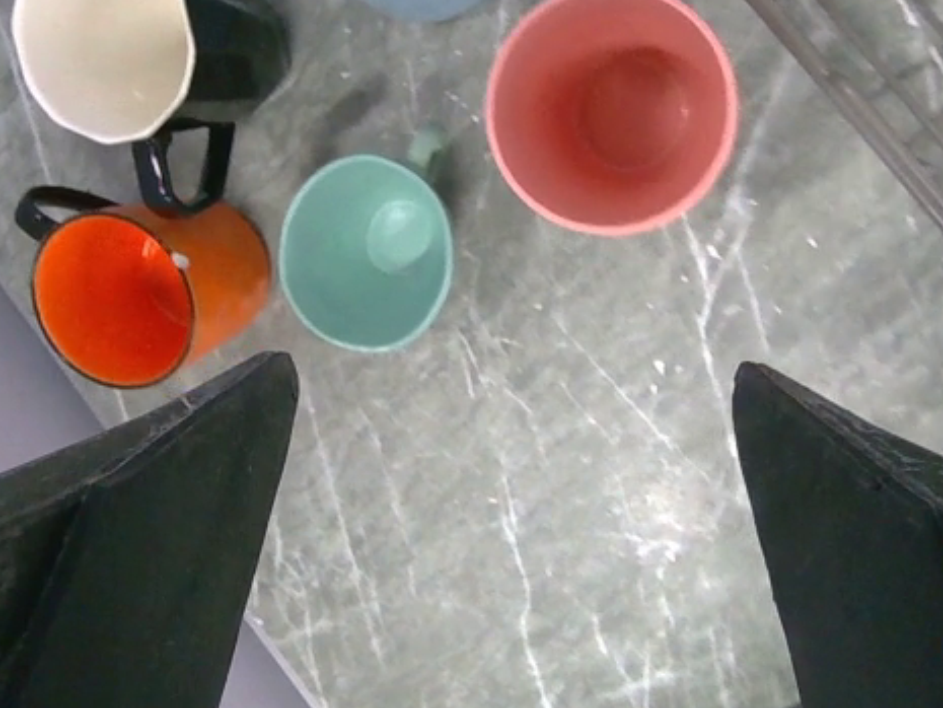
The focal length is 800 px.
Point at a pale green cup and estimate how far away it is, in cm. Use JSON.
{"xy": [368, 232], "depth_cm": 43.5}
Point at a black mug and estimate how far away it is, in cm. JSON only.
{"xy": [142, 45], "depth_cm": 37.2}
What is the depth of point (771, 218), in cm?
39.8
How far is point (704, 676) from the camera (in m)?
0.457
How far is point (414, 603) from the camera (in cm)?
48.3
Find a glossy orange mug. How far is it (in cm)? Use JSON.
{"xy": [138, 289], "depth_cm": 45.0}
